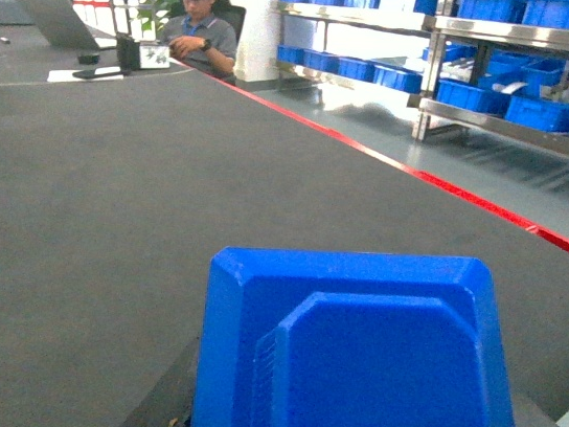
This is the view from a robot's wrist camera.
The distance from the camera to the grey belt at (104, 203) comes out to 62 cm.
Measured from the camera, the spot at pixel (194, 236) is 54 cm away.
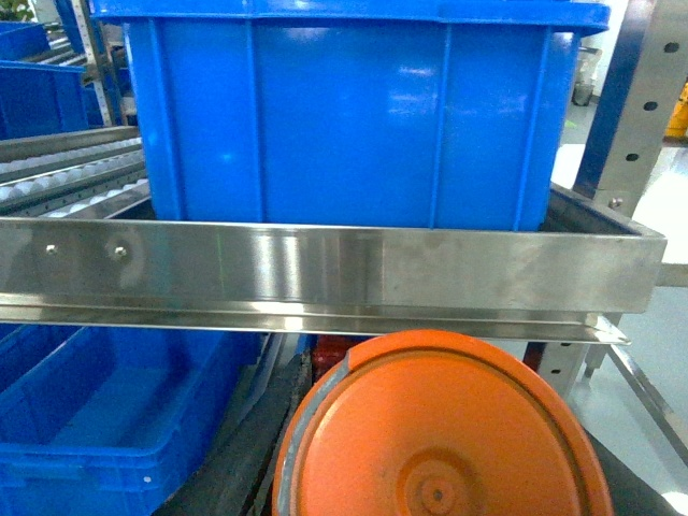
The distance from the camera to the orange cap at (441, 429) comes out to 6 cm.
Measured from the camera, the spot at pixel (426, 463) is 6 cm away.
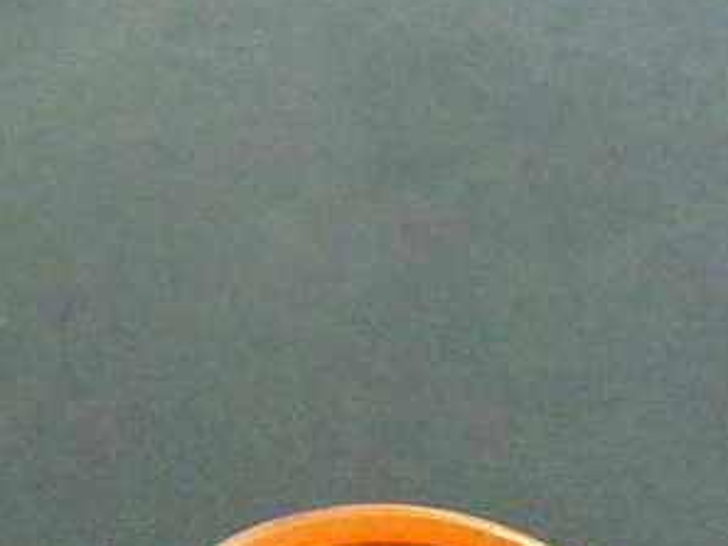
The distance from the camera to the spot at pixel (399, 141) comes out to 50 cm.
Measured from the camera, the spot at pixel (97, 313) is 37 cm away.
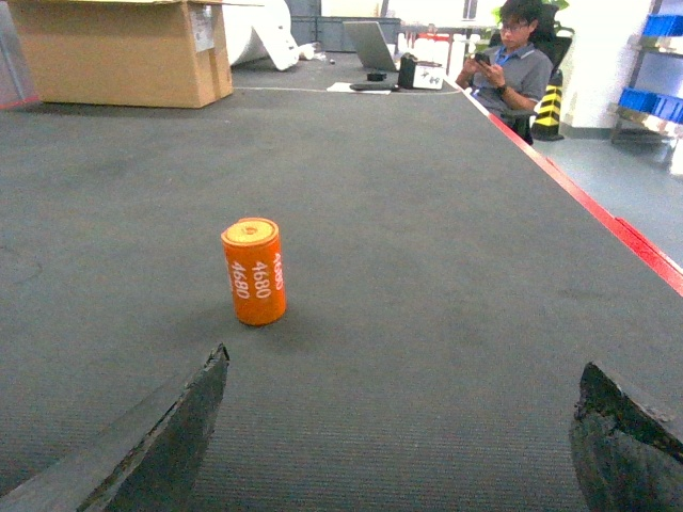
The distance from the camera to the orange battery at (254, 272) comes out to 34 cm.
Measured from the camera, the spot at pixel (205, 31) is 114 cm away.
